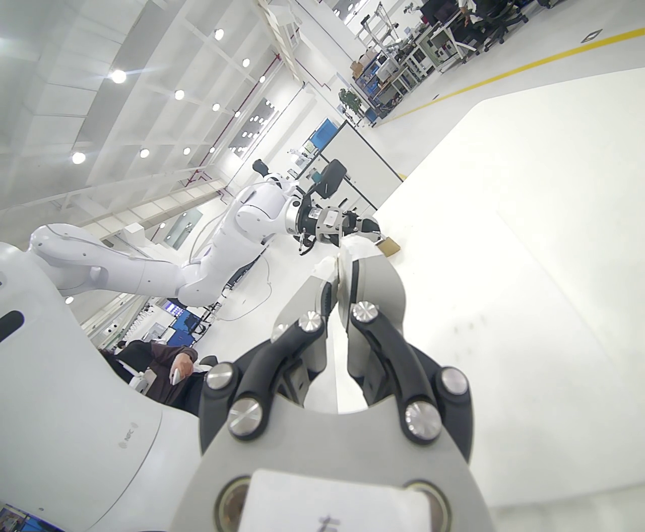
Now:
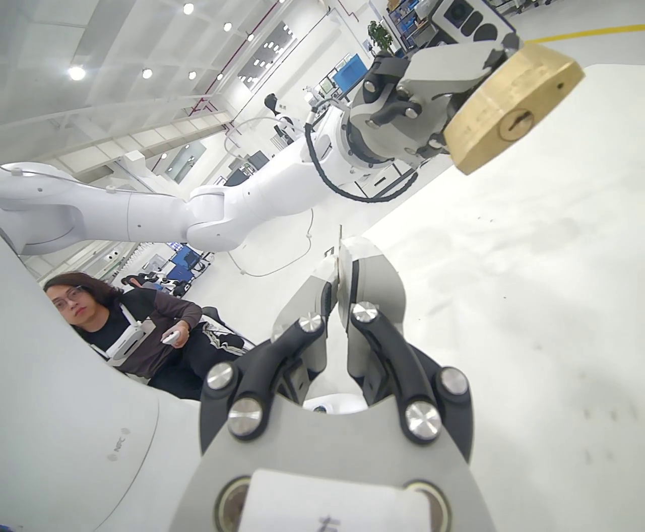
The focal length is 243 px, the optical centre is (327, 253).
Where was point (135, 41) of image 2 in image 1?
[133, 127]
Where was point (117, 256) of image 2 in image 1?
[116, 328]
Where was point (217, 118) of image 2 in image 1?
[212, 185]
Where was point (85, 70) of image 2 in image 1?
[86, 154]
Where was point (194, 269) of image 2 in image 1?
[195, 332]
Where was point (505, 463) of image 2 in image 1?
hidden
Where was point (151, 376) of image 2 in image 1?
hidden
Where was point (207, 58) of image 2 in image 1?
[199, 135]
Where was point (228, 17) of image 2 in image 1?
[216, 99]
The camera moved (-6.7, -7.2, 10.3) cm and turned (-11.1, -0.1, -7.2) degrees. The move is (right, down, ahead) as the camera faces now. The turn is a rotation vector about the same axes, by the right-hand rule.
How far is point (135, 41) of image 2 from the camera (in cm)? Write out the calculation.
Same point in image 1: (133, 127)
Lens distortion: too large to triangulate
Depth by eye ≈ 320.6 cm
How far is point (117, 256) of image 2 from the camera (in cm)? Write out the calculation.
Same point in image 1: (116, 328)
Lens distortion: too large to triangulate
Depth by eye ≈ 456.1 cm
